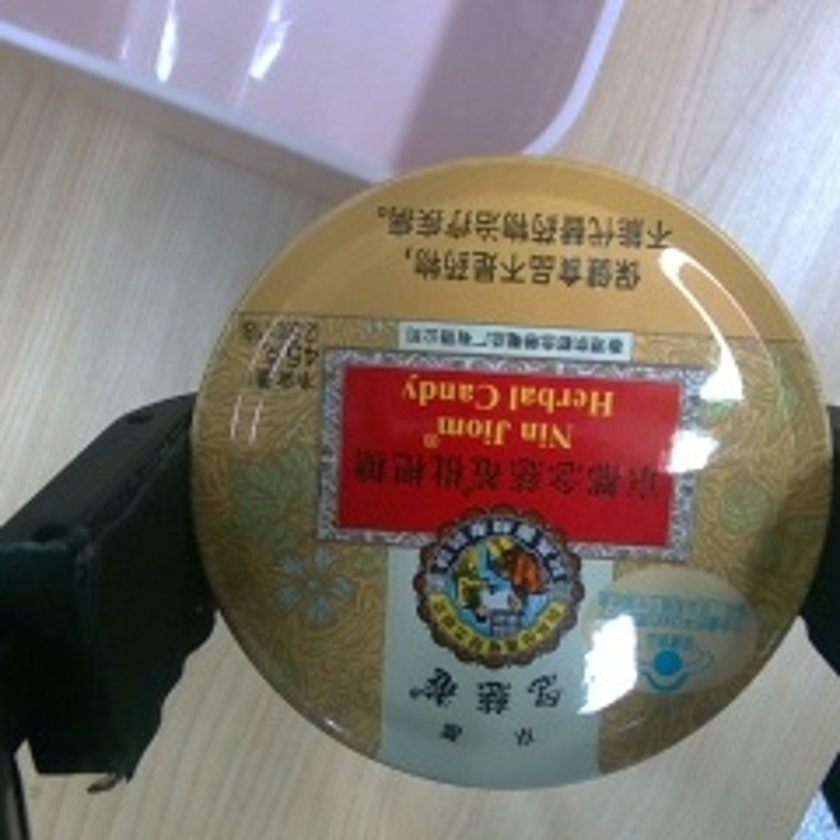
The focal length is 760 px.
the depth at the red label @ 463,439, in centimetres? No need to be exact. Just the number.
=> 8
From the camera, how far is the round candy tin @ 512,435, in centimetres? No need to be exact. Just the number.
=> 8
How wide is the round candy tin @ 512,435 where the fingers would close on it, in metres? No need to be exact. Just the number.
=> 0.07
